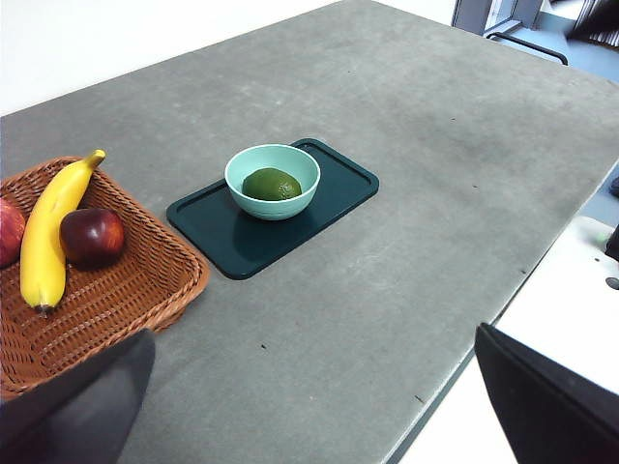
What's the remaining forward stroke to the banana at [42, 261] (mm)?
309

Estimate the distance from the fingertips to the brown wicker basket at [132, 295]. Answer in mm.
406

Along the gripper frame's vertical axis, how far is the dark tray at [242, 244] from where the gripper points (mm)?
down 133

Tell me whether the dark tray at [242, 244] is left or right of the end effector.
left

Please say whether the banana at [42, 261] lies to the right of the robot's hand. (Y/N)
N.

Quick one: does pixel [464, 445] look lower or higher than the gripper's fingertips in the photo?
Lower.

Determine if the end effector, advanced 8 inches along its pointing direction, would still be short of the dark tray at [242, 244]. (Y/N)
Y.

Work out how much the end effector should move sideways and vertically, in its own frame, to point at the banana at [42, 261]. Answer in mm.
left 283, then down 116

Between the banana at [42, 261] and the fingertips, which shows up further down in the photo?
The fingertips.

